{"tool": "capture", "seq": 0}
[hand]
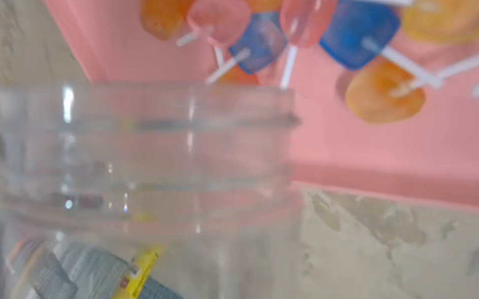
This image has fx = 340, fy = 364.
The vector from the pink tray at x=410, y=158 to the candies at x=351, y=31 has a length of 0.059 m.
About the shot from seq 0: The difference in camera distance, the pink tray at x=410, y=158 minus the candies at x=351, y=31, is 0.029 m.
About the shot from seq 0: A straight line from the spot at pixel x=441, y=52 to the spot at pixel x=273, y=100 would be 0.059 m long.
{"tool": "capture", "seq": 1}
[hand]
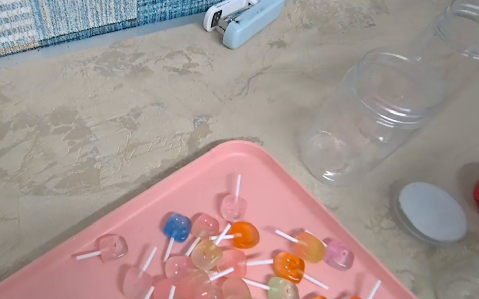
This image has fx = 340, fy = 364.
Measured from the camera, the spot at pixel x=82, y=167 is 0.288 m away.
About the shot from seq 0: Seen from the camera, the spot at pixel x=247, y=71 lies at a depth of 0.160 m.
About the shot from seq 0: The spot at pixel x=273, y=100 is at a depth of 0.167 m.
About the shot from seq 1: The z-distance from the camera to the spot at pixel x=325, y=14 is 0.517 m.
